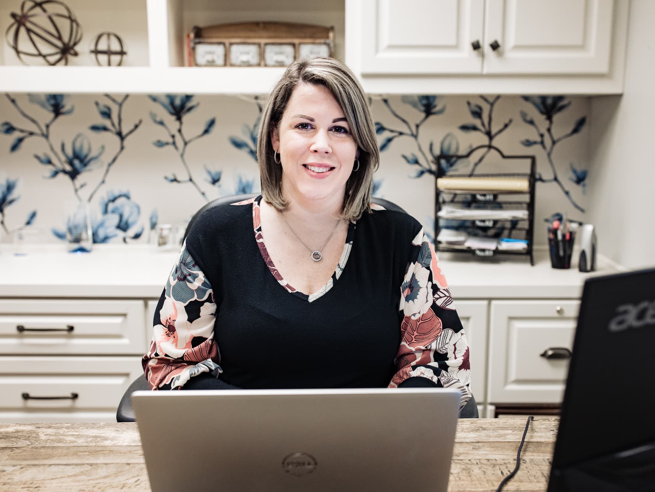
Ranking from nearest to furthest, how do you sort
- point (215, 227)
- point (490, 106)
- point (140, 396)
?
point (140, 396) → point (215, 227) → point (490, 106)

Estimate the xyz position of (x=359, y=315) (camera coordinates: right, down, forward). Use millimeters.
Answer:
(64, 140, 1189)

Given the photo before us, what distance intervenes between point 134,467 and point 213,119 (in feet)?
5.64

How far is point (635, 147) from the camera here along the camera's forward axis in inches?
77.7

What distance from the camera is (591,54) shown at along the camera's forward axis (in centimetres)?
198

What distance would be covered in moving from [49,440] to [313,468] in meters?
0.53

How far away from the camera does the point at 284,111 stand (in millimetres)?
1243

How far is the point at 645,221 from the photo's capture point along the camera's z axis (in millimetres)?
1895

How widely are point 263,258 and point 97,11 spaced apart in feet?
5.11

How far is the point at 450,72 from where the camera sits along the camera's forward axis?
1.98m

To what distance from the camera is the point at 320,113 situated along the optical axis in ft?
3.92

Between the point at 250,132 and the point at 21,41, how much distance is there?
3.04 ft

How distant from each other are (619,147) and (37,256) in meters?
2.20

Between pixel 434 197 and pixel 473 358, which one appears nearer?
pixel 473 358

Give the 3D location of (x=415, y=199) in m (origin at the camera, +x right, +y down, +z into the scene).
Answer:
(0.36, -0.19, 2.44)

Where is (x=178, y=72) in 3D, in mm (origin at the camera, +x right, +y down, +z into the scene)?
(-502, -586, 1984)

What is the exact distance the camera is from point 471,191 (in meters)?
2.17

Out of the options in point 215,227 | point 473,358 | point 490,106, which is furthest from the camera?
point 490,106

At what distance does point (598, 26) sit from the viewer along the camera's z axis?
196cm

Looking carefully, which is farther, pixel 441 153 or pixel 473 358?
pixel 441 153

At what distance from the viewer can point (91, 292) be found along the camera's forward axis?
186 centimetres

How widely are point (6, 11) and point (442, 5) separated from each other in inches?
63.9

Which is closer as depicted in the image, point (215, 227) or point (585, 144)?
point (215, 227)
